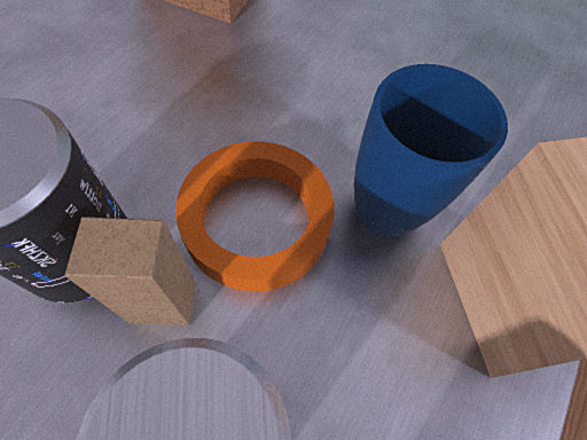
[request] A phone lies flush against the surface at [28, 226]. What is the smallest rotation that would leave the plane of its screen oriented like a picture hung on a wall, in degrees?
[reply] 0 deg
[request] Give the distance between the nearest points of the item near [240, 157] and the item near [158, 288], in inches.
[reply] 0.3 inches
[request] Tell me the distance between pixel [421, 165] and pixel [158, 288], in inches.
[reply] 5.4 inches
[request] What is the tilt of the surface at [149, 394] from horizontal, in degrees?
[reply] 0 deg
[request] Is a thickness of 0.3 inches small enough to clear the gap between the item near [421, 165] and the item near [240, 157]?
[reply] yep
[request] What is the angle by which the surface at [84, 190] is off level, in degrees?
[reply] 90 deg
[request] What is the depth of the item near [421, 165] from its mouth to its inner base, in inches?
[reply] 4.1 inches
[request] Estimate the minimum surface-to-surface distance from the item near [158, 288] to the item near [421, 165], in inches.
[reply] 4.5 inches
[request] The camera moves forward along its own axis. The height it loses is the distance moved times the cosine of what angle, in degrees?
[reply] 27 deg
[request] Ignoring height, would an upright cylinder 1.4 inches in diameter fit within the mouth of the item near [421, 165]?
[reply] yep
